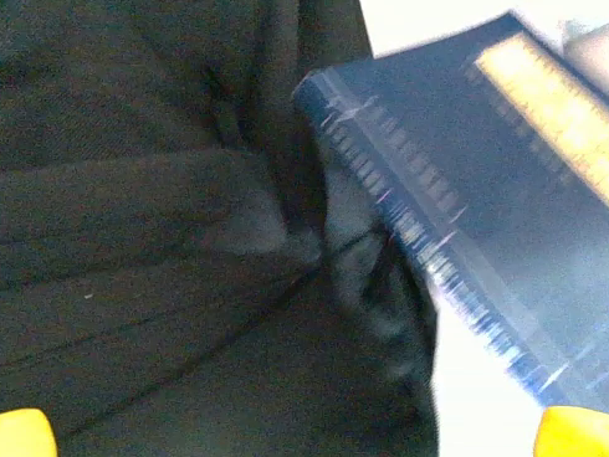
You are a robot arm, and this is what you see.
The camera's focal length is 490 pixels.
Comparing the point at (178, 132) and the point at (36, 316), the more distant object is the point at (178, 132).
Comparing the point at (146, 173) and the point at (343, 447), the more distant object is the point at (343, 447).
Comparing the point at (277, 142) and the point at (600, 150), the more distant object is the point at (277, 142).
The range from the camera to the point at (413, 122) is 17.3 cm.
